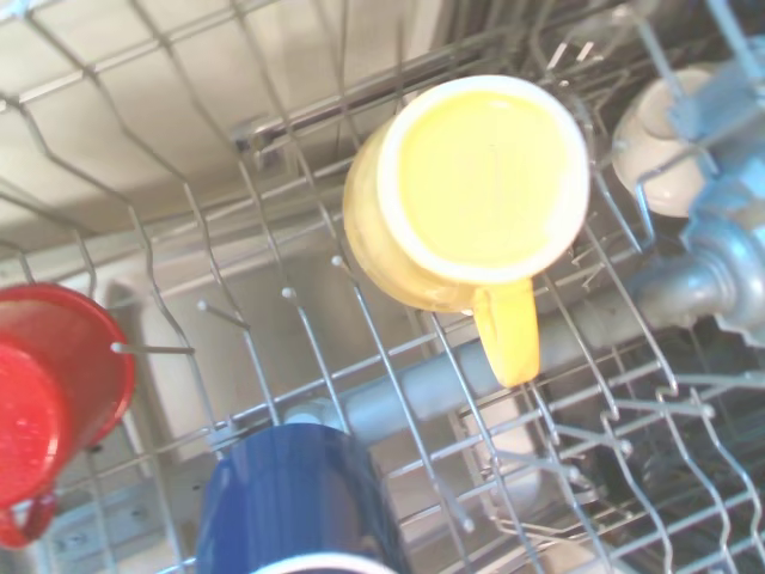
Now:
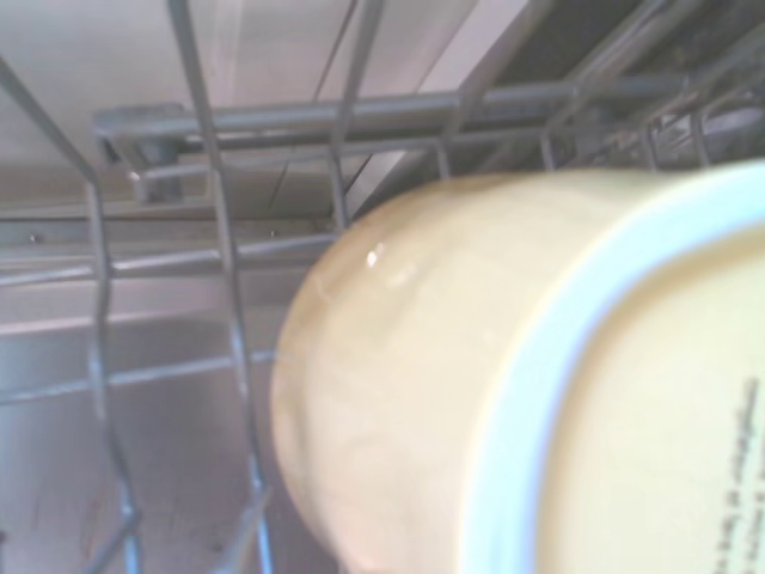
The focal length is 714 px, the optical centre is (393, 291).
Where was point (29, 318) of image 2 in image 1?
[202, 274]
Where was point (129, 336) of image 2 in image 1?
[265, 273]
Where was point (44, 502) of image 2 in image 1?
[242, 386]
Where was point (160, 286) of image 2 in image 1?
[275, 236]
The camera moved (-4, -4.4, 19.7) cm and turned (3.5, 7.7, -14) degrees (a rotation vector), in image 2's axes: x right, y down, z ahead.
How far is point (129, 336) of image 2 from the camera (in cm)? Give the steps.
In image 1: (265, 273)
Lens distortion: small
Without the rotation = (265, 273) rotated by (-3.5, -7.7, 14) degrees = (167, 273)
Disparity in y = 273 − 336 = -63 px
Pixels from centre = 273 − 291 = -18 px
Depth = (focal length × move down − pixels from centre × move ahead) / disparity = (714 × (-4.4) − (-18) × 19.7) / (-63) = (-3141.6 − (-354.6)) / (-63) = -2787 / (-63) = 44.2 cm
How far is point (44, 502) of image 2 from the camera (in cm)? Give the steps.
In image 1: (242, 386)
Lens distortion: small
Without the rotation = (242, 386) rotated by (-3.5, -7.7, 14) degrees = (112, 382)
Disparity in y = 382 − 502 = -120 px
Pixels from centre = 382 − 291 = 91 px
Depth = (focal length × move down − pixels from centre × move ahead) / disparity = (714 × (-4.4) − 91 × 19.7) / (-120) = (-3141.6 − 1792.7) / (-120) = -4934.3 / (-120) = 41.1 cm
